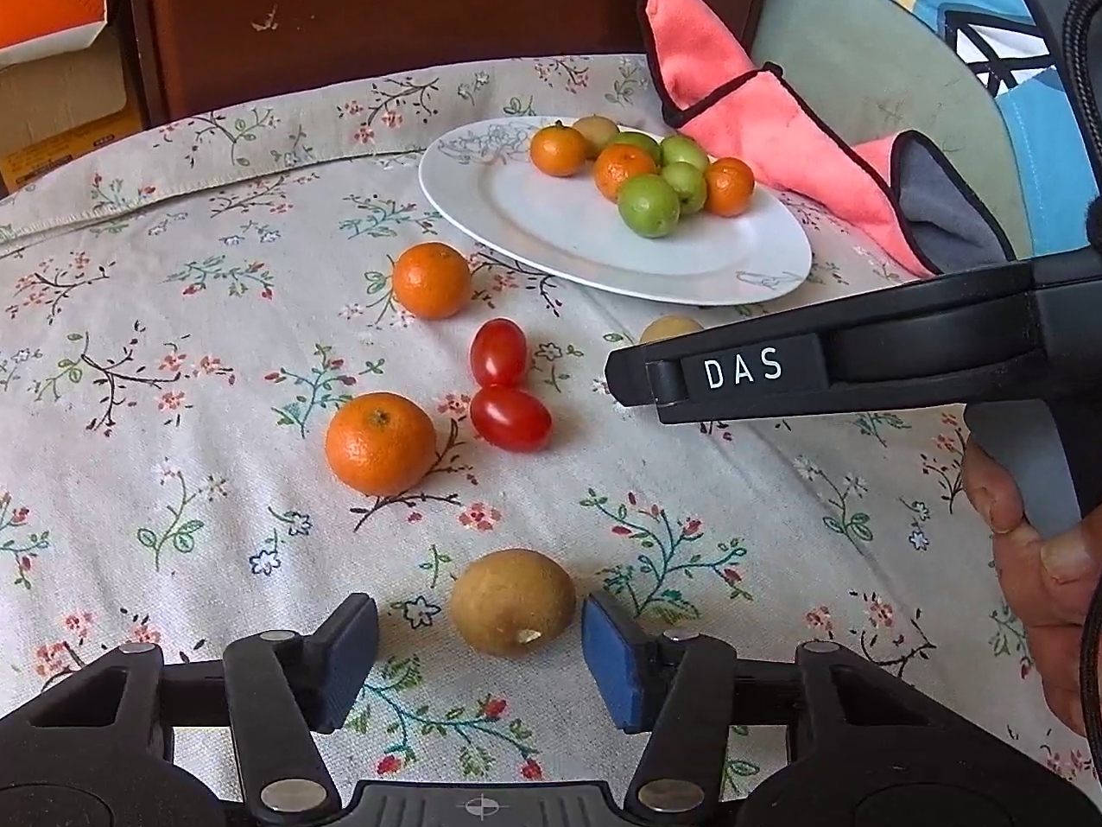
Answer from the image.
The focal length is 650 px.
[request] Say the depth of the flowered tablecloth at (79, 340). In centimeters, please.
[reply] 22.6
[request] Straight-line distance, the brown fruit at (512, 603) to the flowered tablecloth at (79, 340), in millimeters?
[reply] 207
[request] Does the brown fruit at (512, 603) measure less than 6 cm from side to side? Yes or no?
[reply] Yes
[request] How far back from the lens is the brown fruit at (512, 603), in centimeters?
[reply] 15.0
